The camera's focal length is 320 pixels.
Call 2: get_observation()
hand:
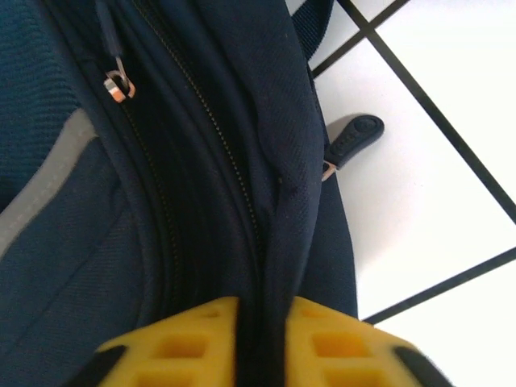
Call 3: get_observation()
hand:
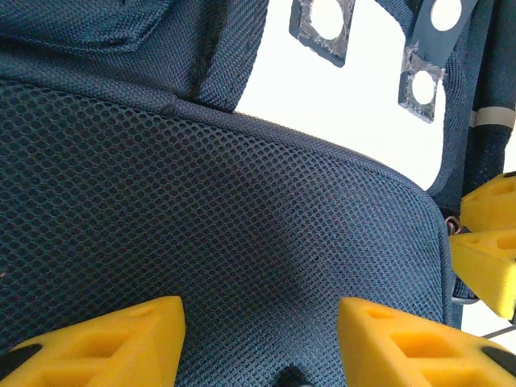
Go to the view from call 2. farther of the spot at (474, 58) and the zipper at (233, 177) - the spot at (474, 58)
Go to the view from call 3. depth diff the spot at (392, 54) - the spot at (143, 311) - 48 millimeters
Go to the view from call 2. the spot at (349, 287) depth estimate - 115 millimeters
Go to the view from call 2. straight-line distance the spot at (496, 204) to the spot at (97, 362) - 129 millimeters
